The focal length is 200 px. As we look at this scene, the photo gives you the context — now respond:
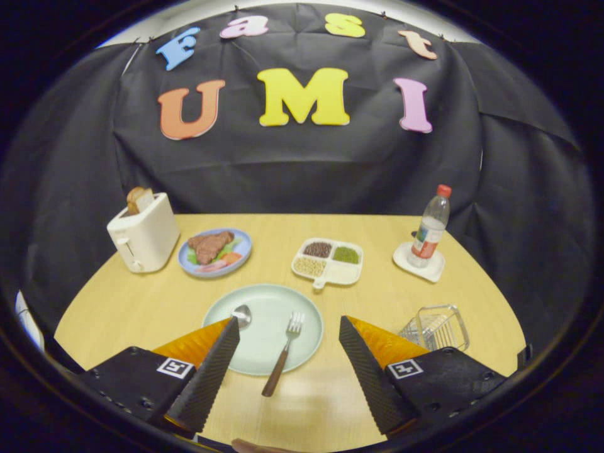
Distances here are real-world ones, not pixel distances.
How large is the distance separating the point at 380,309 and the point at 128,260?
0.566 meters

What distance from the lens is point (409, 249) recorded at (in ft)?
1.567

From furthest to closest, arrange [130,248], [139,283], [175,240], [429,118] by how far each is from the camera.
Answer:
[429,118]
[175,240]
[139,283]
[130,248]

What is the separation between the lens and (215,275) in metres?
0.396

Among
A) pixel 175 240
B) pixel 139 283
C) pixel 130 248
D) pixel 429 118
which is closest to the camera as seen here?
pixel 130 248

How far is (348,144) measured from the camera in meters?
0.699

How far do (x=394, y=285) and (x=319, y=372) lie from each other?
10.08 inches

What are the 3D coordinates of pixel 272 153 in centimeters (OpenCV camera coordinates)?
(-11.0, -31.4, 70.7)

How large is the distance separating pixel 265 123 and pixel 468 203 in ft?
3.217

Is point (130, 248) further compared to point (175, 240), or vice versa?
point (175, 240)

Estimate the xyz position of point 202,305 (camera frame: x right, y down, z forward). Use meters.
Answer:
(-0.194, 0.177, 0.335)

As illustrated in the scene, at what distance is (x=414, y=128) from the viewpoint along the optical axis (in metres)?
0.642

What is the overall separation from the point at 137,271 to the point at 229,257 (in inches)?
10.10

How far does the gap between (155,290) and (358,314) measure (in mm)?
436

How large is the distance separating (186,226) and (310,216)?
43.7cm

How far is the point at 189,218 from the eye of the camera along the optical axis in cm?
68.2

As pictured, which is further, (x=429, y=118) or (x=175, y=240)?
(x=429, y=118)

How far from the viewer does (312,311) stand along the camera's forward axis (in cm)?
31.6

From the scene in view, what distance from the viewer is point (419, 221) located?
670mm

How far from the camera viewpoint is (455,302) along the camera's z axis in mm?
301

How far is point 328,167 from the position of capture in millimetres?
743

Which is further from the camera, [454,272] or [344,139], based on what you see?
[344,139]

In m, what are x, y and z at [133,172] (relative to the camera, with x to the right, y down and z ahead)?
(-0.748, -0.283, 0.631)
